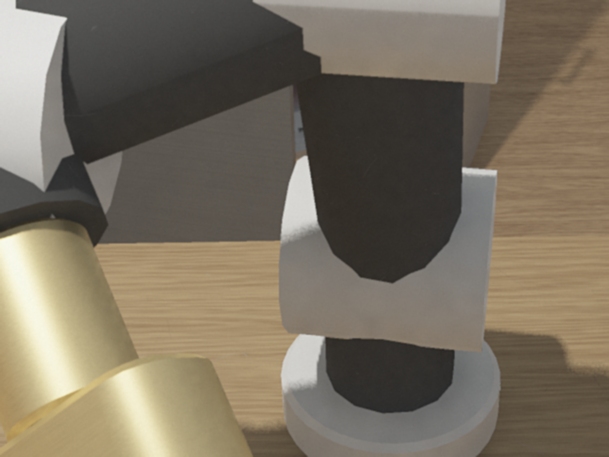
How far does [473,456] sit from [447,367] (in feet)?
0.189

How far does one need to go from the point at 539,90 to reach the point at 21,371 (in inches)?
82.72

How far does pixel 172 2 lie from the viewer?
1.600 feet

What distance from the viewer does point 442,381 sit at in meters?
0.743

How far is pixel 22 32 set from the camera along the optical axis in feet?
1.600

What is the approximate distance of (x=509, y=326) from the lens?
0.851 metres

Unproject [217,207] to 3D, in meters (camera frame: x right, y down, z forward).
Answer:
(-0.111, -0.027, 1.573)

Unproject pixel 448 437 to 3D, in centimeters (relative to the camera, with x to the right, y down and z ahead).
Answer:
(8.4, 12.2, 72.4)

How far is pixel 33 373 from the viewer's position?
46.4cm

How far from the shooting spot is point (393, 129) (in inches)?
21.94

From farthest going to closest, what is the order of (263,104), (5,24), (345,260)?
(263,104) > (345,260) > (5,24)

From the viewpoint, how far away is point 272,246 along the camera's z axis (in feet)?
3.061

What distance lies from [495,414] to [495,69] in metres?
0.321

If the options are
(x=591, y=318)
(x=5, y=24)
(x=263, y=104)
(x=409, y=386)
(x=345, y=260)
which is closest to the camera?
(x=5, y=24)

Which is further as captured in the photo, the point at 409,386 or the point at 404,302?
the point at 409,386

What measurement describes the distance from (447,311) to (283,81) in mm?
205

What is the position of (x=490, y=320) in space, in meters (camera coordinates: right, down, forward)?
(0.129, 0.064, 0.857)

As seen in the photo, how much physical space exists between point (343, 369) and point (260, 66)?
282 mm

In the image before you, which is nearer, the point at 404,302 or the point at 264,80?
the point at 264,80

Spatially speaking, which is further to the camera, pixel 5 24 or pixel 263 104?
pixel 263 104

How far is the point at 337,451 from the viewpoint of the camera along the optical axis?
73.1 centimetres

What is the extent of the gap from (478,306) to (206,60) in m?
0.241

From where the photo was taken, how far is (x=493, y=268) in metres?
0.903
